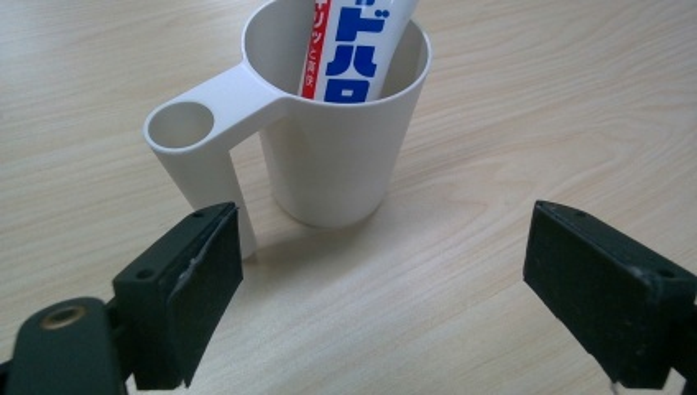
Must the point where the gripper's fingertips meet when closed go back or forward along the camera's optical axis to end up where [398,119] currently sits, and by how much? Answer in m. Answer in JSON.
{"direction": "forward", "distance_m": 0.025}

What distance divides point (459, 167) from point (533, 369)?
0.123 meters

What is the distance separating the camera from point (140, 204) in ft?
0.662

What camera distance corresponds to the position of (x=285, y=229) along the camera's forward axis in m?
0.201

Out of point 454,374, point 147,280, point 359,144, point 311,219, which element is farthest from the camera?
point 311,219

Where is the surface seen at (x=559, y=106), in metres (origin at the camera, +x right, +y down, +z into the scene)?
(0.166, -0.071, 0.276)

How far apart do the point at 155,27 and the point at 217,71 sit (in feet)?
0.253

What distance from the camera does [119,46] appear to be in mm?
271

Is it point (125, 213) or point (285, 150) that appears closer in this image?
point (285, 150)

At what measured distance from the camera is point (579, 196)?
0.760 feet

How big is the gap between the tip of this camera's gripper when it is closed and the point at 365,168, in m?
0.049

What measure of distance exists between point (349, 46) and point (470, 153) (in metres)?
0.140

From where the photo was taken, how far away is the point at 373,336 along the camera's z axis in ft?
0.575

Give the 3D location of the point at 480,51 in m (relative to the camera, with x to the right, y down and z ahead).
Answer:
(0.115, -0.124, 0.304)

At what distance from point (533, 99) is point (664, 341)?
25.4 centimetres

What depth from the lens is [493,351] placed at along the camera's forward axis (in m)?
0.177

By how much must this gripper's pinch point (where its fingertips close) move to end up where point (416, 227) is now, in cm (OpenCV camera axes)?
(3.0, 1.2, 9.7)

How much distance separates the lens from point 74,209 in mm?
197

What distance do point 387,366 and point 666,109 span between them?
0.307m

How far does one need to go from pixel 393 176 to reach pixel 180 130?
13.8cm

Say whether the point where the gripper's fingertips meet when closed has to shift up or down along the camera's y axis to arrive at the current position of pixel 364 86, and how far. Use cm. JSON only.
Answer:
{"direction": "up", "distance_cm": 5.1}

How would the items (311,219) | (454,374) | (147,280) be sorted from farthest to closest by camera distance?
(311,219) > (454,374) > (147,280)

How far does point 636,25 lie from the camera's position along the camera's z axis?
34.9 centimetres

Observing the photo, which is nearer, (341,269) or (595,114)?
(341,269)

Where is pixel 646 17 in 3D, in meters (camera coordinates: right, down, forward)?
(0.304, -0.182, 0.359)

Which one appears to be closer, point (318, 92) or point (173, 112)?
point (173, 112)

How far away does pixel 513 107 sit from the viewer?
0.889 feet
